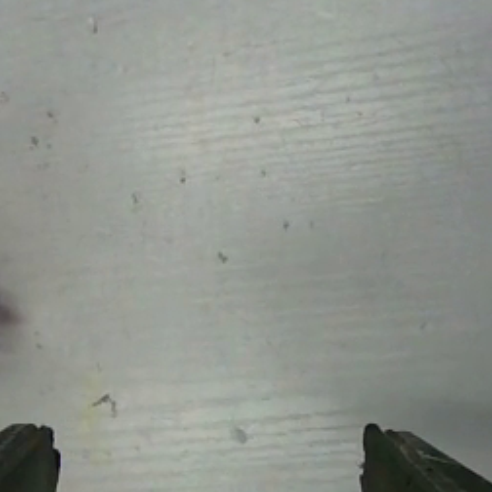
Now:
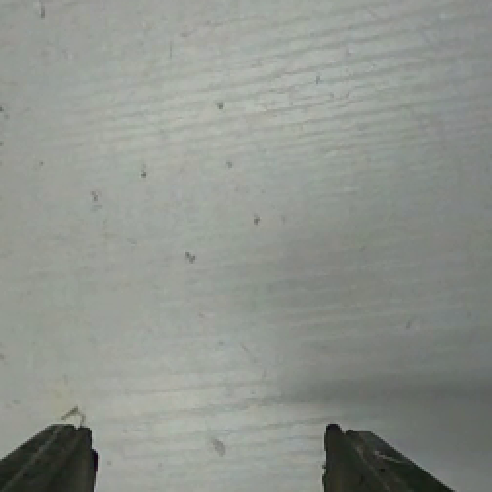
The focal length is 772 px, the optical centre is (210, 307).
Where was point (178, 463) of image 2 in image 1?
[202, 450]
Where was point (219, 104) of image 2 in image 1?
[256, 118]
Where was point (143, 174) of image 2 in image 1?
[182, 180]
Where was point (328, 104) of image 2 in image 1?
[357, 122]
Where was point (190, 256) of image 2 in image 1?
[222, 257]
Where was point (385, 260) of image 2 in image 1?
[403, 266]
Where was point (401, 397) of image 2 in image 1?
[413, 393]
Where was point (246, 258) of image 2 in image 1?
[275, 260]
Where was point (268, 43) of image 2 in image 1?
[303, 65]
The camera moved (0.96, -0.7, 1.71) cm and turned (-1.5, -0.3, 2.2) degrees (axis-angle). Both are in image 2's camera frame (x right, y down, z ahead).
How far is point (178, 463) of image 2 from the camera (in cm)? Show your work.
Same point in image 1: (202, 450)
Lens distortion: small
With the camera's turn undone = (202, 450) rotated by (1.5, 0.3, -2.2) degrees = (211, 429)
Parallax in y = 429 - 463 = -34 px
Pixels from centre = 429 - 307 = 122 px
Depth = (focal length × move down - pixels from centre × move ahead) / parallax = (772 × (-0.7) - 122 × 1.71) / (-34) = (-540.4 - 208.62) / (-34) = -749.02 / (-34) = 22.0 cm
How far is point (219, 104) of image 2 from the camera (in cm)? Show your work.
Same point in image 1: (256, 118)
Lens distortion: small
With the camera's turn undone = (256, 118) rotated by (1.5, 0.3, -2.2) degrees = (253, 95)
Parallax in x = 253 - 219 = 34 px
Pixels from centre = 253 - 210 = 43 px
Depth = (focal length × move right - pixels from centre × move ahead) / parallax = (772 × 0.96 - 43 × 1.71) / 34 = (741.12 - 73.53) / 34 = 667.59 / 34 = 19.6 cm
